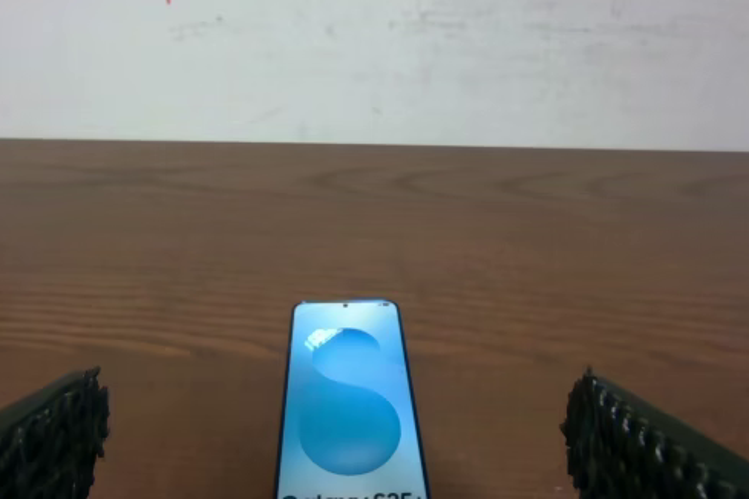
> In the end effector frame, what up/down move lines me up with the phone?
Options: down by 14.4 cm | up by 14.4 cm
down by 14.4 cm
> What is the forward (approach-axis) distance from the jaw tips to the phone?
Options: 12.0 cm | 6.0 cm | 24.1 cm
12.0 cm
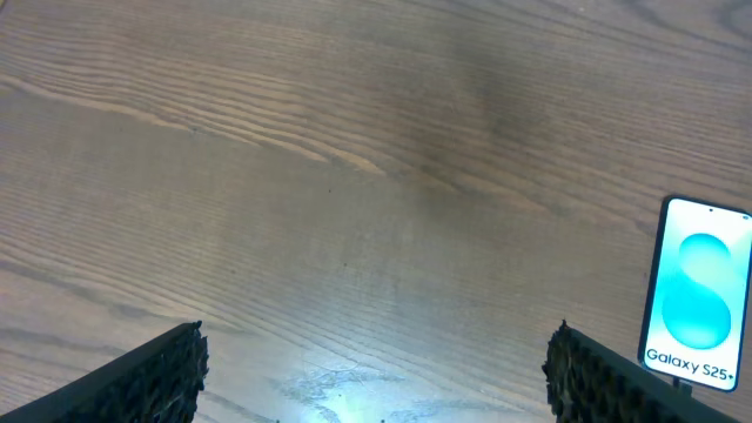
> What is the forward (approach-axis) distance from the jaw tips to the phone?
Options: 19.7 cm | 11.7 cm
19.7 cm
